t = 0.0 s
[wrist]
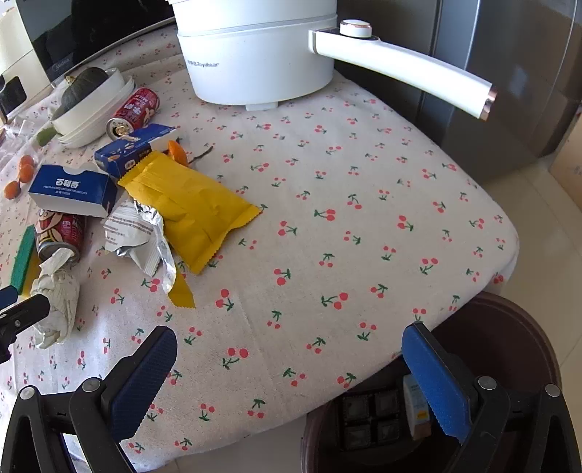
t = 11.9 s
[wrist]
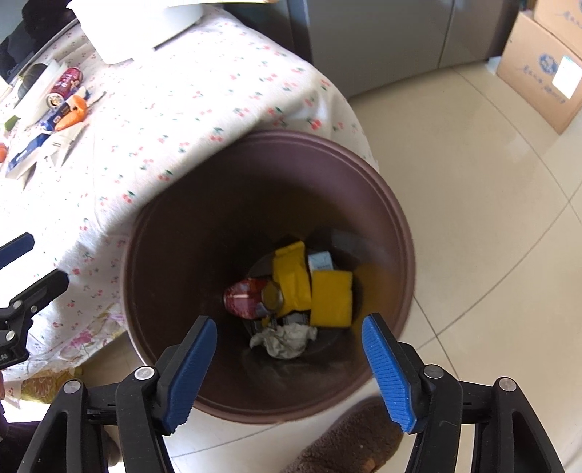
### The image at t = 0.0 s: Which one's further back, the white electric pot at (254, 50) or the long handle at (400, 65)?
The white electric pot.

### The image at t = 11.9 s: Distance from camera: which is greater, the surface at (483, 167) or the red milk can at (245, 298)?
The surface at (483, 167).

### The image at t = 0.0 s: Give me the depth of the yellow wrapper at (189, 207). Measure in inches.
About 7.6 inches.

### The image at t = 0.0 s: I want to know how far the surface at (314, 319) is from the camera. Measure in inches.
About 6.7 inches.

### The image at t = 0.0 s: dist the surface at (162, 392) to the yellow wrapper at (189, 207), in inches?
About 5.4 inches.

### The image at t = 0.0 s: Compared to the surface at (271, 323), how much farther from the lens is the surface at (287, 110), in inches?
About 5.6 inches.

